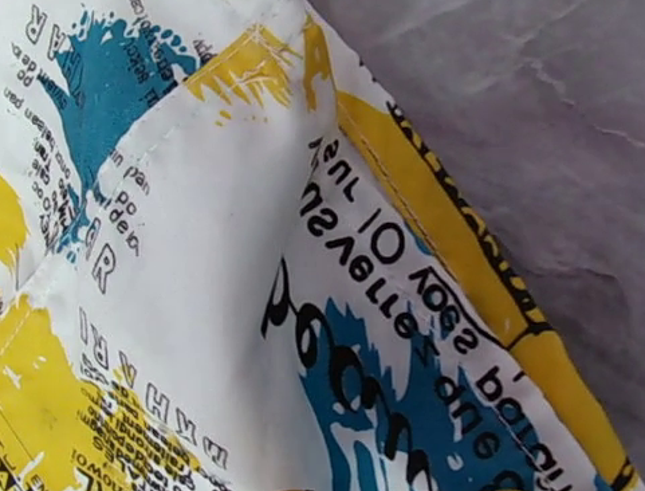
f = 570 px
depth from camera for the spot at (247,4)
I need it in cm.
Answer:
Close to 9.7 centimetres.
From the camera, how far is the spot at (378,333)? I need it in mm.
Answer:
The depth is 108 millimetres.
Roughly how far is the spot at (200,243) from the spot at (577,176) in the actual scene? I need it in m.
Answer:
Estimated: 0.074 metres.
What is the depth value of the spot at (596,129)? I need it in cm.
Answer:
Around 10.4 centimetres.
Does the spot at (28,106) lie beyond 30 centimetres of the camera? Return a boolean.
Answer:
false
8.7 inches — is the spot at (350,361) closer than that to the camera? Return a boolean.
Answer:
true
